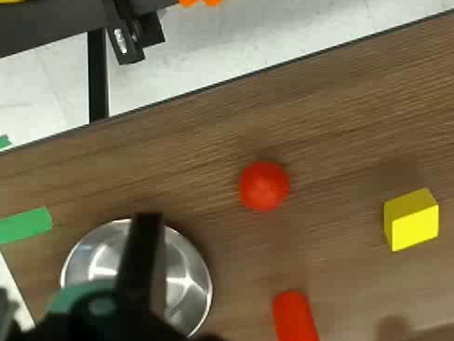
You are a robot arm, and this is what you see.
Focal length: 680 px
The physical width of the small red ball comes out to 43mm.
